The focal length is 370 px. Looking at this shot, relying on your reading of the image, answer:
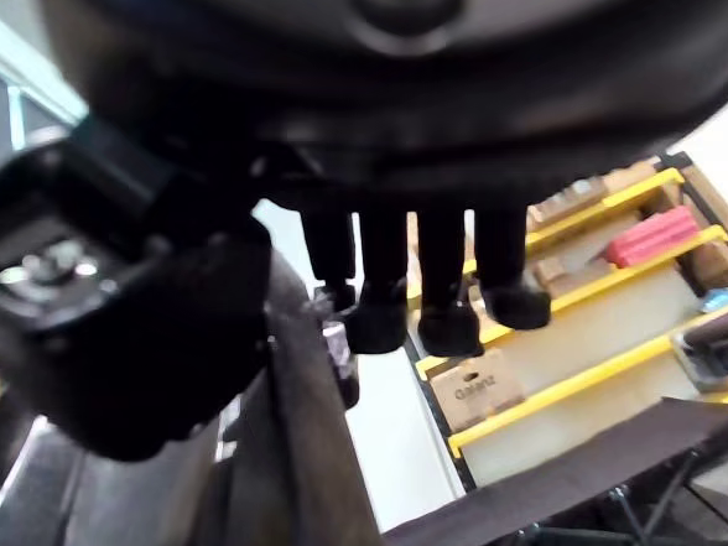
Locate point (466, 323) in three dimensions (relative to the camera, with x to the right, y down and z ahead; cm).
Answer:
(3.4, 1.7, 12.3)

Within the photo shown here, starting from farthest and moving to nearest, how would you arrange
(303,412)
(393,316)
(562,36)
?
(393,316), (303,412), (562,36)

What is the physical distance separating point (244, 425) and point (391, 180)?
5.1 cm

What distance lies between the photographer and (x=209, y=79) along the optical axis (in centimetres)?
5.0

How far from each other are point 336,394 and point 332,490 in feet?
0.058

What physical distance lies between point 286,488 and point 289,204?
1.91 inches

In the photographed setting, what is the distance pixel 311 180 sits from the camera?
0.063 m

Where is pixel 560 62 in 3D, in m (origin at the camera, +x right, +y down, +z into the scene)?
(0.025, -0.027, 0.048)

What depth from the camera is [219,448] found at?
0.067m

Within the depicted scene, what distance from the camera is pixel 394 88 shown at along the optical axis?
51mm

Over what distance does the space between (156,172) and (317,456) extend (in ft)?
0.167

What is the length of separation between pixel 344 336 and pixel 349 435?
3.5 cm

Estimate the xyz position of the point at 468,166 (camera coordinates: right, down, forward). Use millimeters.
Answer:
(17, -17, 62)

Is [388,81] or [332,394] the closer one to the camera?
[388,81]

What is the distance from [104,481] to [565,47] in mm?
91

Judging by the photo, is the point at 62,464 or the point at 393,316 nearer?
the point at 62,464

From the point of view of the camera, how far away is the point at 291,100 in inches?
2.09

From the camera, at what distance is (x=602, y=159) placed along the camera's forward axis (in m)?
0.061

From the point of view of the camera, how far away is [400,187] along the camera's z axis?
66 mm

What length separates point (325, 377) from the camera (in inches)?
2.89

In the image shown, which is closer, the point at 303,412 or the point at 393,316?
the point at 303,412

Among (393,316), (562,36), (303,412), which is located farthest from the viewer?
(393,316)

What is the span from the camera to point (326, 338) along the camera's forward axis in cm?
9.1
